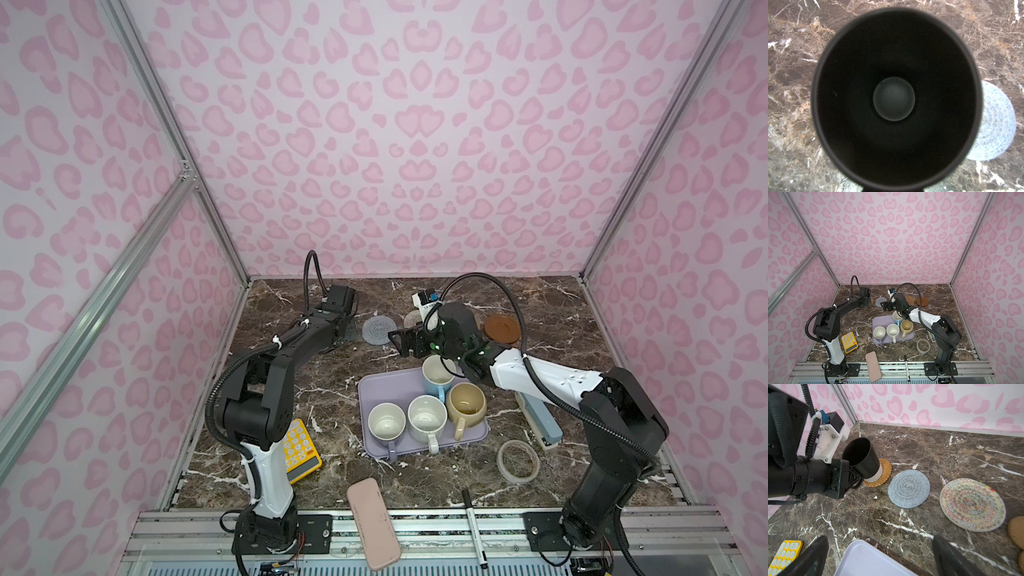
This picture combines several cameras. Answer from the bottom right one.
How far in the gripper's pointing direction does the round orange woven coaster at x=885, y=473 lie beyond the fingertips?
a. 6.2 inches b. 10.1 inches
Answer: b. 10.1 inches
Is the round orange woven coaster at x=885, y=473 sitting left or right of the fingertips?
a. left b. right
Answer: b. right
